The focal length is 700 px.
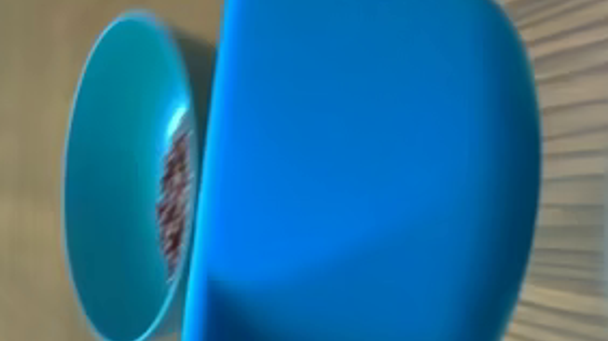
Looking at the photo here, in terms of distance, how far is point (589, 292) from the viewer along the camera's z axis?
0.26m

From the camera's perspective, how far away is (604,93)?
265 millimetres

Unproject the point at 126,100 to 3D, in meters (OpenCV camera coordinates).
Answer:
(-0.104, -0.041, 0.403)

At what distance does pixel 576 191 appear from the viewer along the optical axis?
26.9cm

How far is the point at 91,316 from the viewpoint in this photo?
370 millimetres

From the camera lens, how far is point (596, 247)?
26.1 centimetres

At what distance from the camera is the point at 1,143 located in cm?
95.7

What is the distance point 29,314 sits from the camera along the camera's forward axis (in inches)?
31.72

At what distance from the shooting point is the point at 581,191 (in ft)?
0.88

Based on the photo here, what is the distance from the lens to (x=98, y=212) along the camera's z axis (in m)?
0.41

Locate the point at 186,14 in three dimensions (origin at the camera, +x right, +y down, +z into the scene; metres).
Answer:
(-0.088, -0.115, 0.525)
